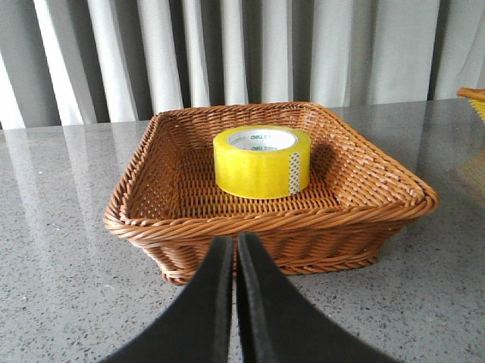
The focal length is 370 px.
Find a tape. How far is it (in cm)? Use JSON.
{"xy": [261, 162], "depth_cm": 37.5}
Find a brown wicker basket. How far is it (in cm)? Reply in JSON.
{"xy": [167, 206], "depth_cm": 37.4}
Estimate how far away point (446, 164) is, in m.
0.487
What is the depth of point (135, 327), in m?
0.258
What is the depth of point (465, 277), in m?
0.287
